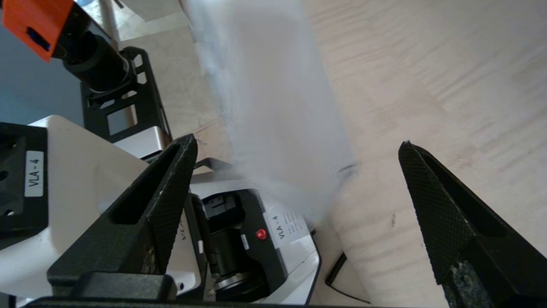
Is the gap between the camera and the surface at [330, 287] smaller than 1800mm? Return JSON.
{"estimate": true}
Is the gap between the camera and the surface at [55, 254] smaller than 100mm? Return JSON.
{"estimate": false}
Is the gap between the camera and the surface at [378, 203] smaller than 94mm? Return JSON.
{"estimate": false}
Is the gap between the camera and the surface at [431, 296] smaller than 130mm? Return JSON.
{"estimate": false}
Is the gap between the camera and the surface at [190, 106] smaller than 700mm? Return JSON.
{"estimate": false}
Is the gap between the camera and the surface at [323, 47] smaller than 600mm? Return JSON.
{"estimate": true}
